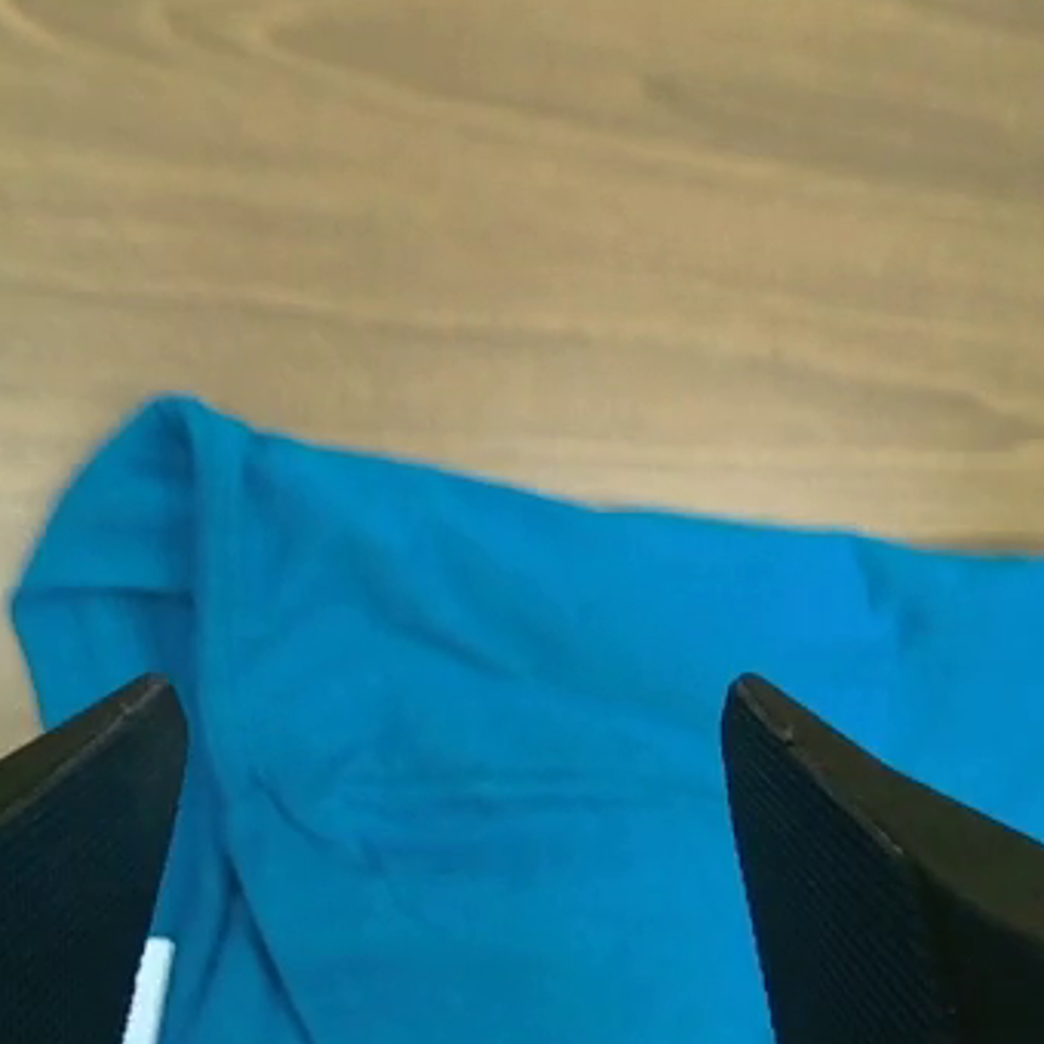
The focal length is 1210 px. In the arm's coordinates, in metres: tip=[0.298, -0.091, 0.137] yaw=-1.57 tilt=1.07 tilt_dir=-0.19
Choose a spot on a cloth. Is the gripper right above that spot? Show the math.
Cloth: at (465, 1030)
Where the gripper would land: (287, 723)
Error right in the image ≈ 0.041 m
Error up in the image ≈ -0.066 m
Image right, in the arm's axes = (cos(yaw), sin(yaw)) = (cos(-1.57), sin(-1.57)) = (0.001, -1.000)
Image up, in the arm's axes = (-sin(yaw), cos(yaw)) = (1.000, 0.001)
Move = error right × image right + error up × image up = 0.041 × (0.001, -1.000) + (-0.066) × (1.000, 0.001) = (-0.066, -0.041) m
New position = tip + move = (0.298, -0.091) + (-0.066, -0.041) = (0.232, -0.132) m
Length of the move = √((-0.066)² + (-0.041)²) = 0.078 m
Lined up (within 0.02 m)? 0.078 ≥ 0.02, so no
